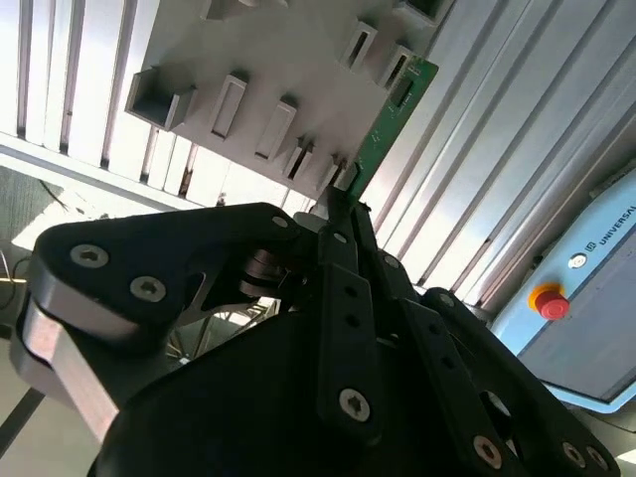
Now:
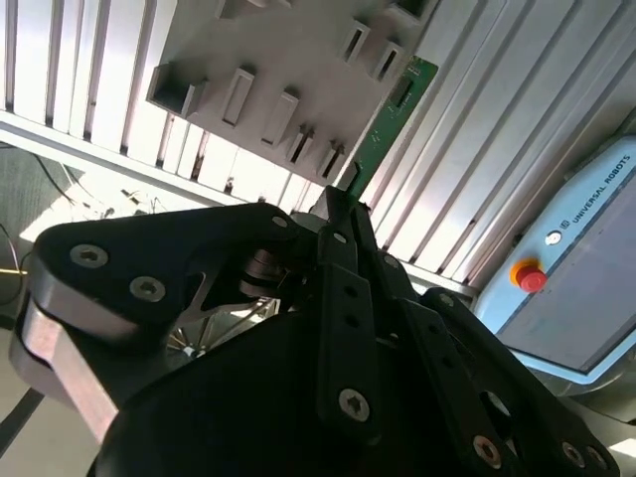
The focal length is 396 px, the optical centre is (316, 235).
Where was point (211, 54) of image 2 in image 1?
[198, 58]
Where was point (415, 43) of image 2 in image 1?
[427, 46]
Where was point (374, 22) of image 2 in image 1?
[381, 23]
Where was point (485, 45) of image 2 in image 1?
[505, 48]
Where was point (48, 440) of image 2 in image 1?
[41, 453]
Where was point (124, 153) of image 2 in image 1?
[105, 167]
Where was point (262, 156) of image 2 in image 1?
[257, 171]
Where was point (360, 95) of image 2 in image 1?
[365, 105]
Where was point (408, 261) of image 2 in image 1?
[418, 282]
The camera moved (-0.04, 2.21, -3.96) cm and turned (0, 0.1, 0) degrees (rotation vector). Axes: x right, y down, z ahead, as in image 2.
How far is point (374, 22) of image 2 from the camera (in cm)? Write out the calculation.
Same point in image 1: (381, 23)
Lens distortion: small
Without the rotation = (381, 23) rotated by (0, -0.1, 0) degrees = (380, 23)
Disparity in x = 380 − 374 = 6 px, too small to triangulate
Estimated depth ≈ 35.6 cm
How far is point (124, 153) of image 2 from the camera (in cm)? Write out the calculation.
Same point in image 1: (105, 167)
Lens distortion: small
Without the rotation = (105, 167) rotated by (0, -0.1, 0) degrees = (104, 167)
Disparity in x = 104 − 124 = -20 px
Pixels from centre = 104 − 316 = -212 px
Depth = (focal length × move right − pixels from centre × move ahead) ÷ disparity = (396 × (-0.04) − (-212) × (-3.96)) ÷ (-20) = (-15.84 − 839.52) ÷ (-20) = -855.36 ÷ (-20) = 42.8 cm
